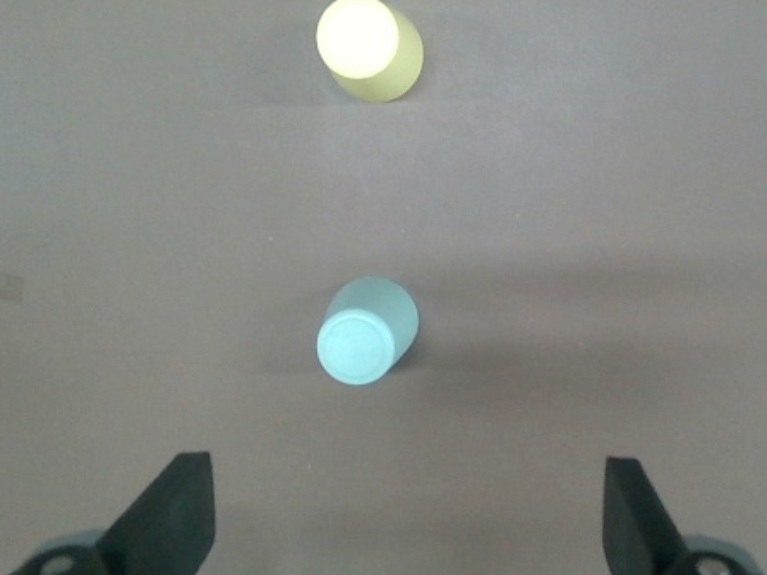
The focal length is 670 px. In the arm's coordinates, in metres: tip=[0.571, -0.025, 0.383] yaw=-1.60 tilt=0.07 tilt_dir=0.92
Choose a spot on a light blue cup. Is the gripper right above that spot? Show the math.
Light blue cup: pixel (373, 321)
Where the gripper would land: (466, 267)
Error right in the picture: about -0.063 m
Error up in the picture: about -0.028 m
Picture right, in the arm's axes = (cos(yaw), sin(yaw)) = (cos(-1.60), sin(-1.60)) = (-0.029, -1.000)
Picture up, in the arm's axes = (-sin(yaw), cos(yaw)) = (1.000, -0.029)
Move = error right * picture right + error up * picture up = -0.063 * (-0.029, -1.000) + (-0.028) * (1.000, -0.029) = (-0.026, 0.064) m
Target = tip + move = (0.571, -0.025) + (-0.026, 0.064) = (0.545, 0.039) m
Length of the move = sqrt((-0.026)^2 + 0.064^2) = 0.069 m
Lined up (within 0.02 m)? 0.069 >= 0.02, so no
